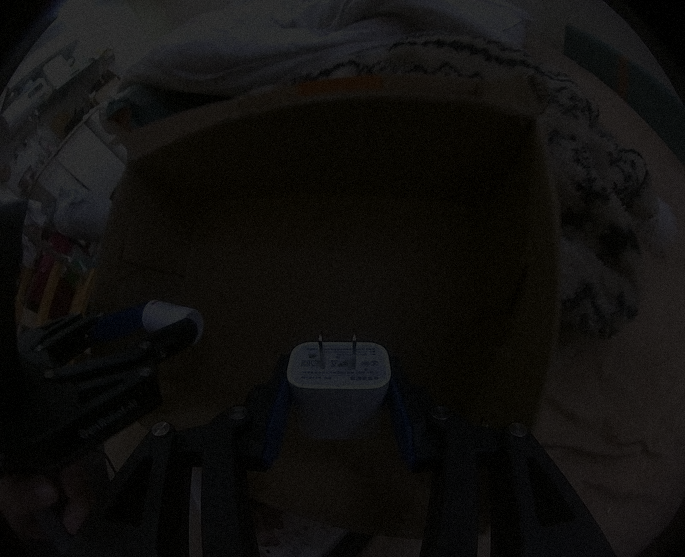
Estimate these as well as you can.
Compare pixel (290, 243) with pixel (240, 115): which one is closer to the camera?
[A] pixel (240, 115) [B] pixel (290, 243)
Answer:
A
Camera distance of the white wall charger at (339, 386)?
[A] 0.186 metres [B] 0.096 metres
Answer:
B
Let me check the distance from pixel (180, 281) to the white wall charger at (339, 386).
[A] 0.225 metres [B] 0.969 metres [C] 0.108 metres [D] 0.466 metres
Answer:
A
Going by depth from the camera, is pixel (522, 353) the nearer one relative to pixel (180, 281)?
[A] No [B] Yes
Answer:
B
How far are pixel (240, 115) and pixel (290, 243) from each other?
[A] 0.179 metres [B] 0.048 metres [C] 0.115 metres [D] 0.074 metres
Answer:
C
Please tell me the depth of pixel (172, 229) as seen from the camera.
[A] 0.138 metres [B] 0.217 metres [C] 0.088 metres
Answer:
B
